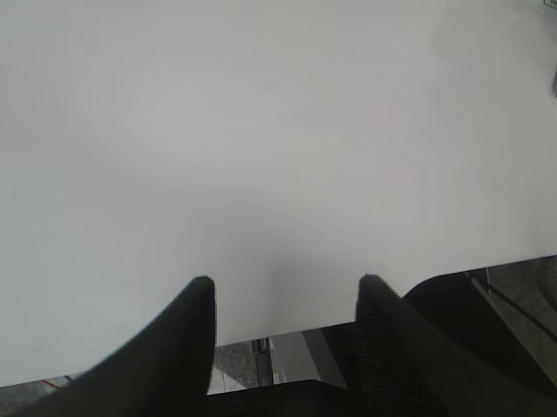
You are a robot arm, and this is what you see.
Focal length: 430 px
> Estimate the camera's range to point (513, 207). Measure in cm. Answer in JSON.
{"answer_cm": 35.0}
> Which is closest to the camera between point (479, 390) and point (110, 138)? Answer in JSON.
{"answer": "point (479, 390)"}
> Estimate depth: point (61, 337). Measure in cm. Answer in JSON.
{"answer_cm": 32.2}
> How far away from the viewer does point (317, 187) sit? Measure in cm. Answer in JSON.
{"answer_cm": 33.8}
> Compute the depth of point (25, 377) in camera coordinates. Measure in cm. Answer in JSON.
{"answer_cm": 32.1}
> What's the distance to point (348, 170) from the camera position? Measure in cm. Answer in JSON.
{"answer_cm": 33.9}
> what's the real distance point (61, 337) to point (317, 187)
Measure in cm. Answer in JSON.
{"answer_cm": 22.4}
